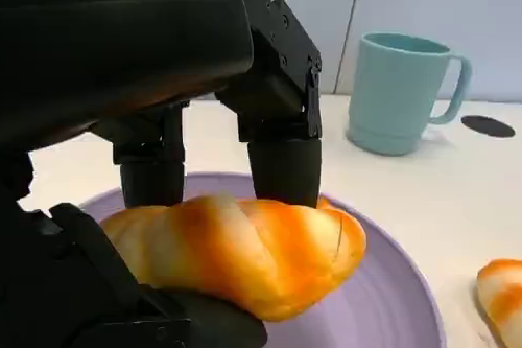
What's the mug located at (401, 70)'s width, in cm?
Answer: 9.8 centimetres
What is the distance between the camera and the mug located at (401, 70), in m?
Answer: 0.322 metres
